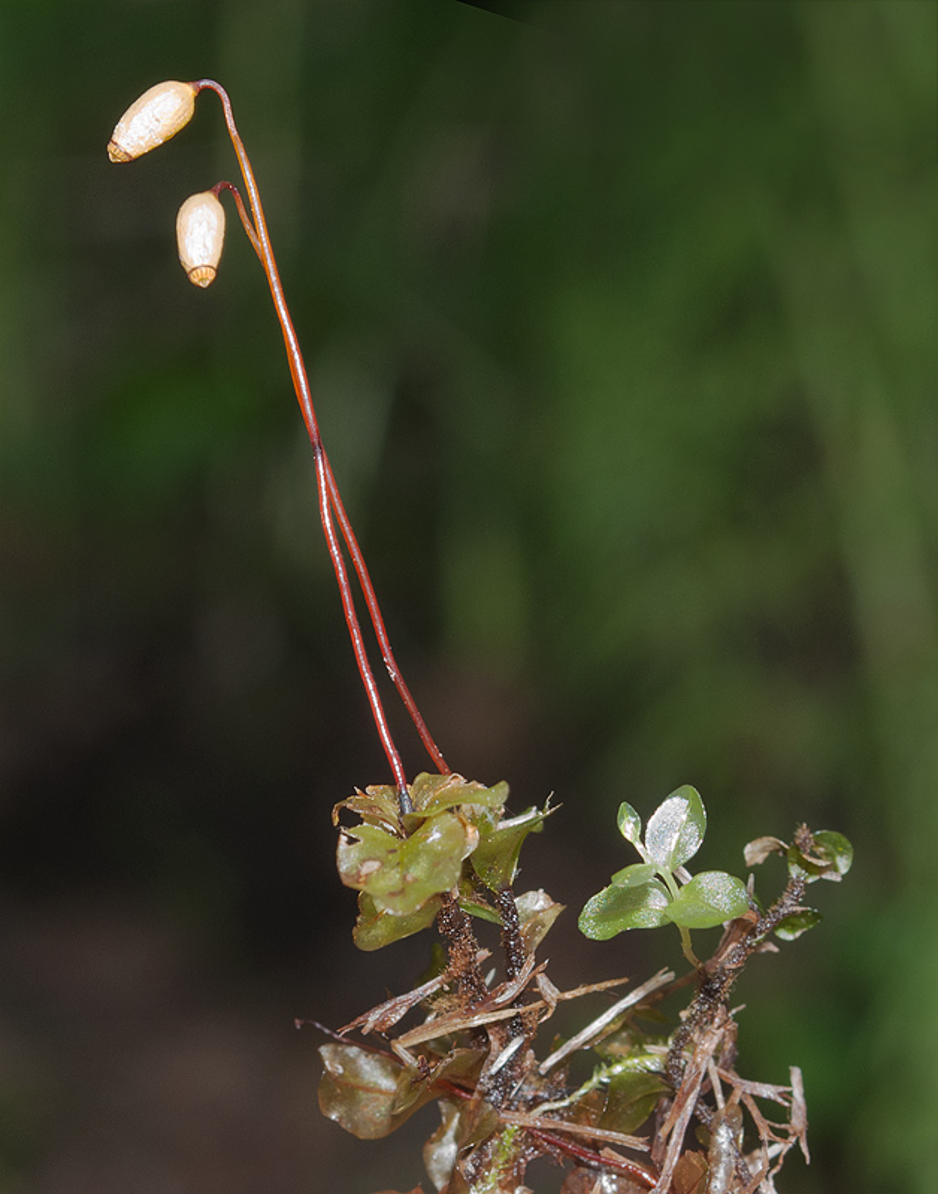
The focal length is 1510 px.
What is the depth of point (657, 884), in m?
0.059
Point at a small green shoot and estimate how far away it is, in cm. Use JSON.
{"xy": [665, 878], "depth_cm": 5.9}
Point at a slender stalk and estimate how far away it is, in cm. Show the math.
Pixel: (329, 479)
Edges: (209, 79), (407, 808)
Apparent size = sqrt((407 - 209)^2 + (808 - 79)^2) = 755 px
Physical size ≈ 2.9 cm
Distance = focal length * physical size / apparent size = 1510 * 2.9 / 755 = 5.8 cm
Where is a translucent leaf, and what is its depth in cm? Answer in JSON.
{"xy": [405, 861], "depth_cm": 5.2}
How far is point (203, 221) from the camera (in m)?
0.057
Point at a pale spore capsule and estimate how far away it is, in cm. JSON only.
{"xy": [200, 236], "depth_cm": 5.7}
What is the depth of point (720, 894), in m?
0.057
